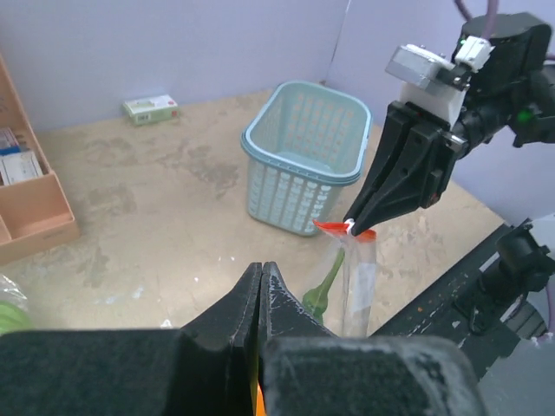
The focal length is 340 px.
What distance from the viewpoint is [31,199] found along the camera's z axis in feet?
1.678

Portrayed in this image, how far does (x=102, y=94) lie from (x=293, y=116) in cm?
42.2

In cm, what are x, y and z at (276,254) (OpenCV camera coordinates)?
(-1.0, 7.7, 60.1)

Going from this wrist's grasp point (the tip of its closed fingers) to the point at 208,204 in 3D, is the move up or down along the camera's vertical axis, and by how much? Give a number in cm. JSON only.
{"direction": "up", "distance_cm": 3.6}

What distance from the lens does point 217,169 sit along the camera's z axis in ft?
2.375

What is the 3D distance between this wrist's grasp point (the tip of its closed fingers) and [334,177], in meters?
0.367

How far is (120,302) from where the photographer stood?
0.485 m

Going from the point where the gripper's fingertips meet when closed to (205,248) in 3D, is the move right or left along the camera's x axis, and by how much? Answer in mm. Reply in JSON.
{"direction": "left", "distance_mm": 124}

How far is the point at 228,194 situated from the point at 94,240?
252 millimetres

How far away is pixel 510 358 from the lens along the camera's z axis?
1.768 ft

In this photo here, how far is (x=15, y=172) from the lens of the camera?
0.557 meters

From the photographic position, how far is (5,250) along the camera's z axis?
477 mm

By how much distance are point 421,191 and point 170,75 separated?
0.688m

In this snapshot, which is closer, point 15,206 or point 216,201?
point 15,206

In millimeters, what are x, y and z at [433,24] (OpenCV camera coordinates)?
(374, -460, 824)

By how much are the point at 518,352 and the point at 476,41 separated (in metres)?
0.524

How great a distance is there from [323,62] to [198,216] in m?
0.738

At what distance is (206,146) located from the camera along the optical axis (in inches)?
30.40

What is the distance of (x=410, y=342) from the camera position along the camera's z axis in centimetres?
3.3

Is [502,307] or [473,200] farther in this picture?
[473,200]

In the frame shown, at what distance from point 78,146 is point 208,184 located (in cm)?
28.1

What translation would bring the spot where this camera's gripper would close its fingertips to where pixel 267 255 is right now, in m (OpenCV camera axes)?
(-0.017, 0.053, 0.447)

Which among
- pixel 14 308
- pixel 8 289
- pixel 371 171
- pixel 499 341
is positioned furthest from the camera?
pixel 499 341

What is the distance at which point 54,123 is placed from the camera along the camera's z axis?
0.712 metres

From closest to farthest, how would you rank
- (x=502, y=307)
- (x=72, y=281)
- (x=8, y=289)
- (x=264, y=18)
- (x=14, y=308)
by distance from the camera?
(x=14, y=308) → (x=8, y=289) → (x=72, y=281) → (x=502, y=307) → (x=264, y=18)

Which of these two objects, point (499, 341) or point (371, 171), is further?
point (499, 341)

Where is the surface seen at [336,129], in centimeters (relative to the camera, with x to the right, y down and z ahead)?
(11.9, -17.7, 73.2)
